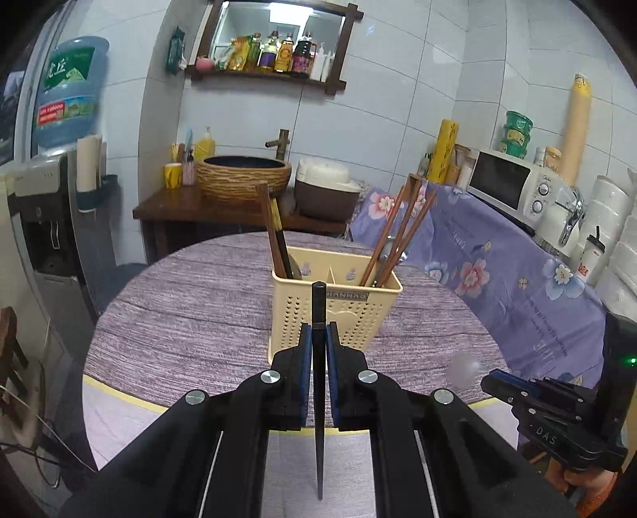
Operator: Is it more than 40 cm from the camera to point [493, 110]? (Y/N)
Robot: Y.
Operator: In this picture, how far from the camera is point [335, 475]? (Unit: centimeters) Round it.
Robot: 20 cm, roughly.
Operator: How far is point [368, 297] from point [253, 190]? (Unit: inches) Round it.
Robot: My estimate is 26 in.
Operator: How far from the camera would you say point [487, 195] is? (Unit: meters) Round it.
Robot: Estimated at 0.84 m.
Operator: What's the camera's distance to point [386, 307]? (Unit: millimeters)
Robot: Looks like 266 mm.
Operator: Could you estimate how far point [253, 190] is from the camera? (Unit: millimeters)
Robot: 774 mm.
